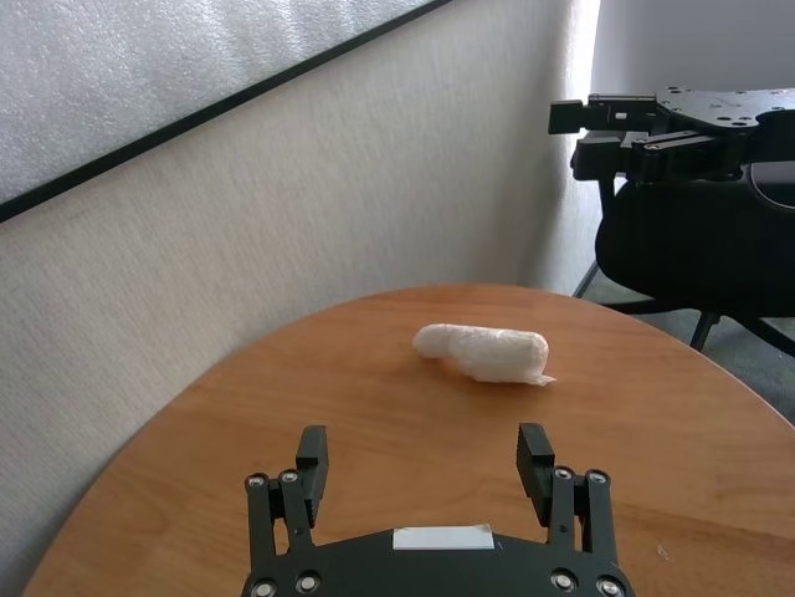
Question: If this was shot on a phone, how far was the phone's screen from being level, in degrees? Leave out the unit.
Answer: 54

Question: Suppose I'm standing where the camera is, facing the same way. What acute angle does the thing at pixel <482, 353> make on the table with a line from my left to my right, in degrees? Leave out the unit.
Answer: 22

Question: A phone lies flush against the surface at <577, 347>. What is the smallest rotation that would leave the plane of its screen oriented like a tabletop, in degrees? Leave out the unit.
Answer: 0

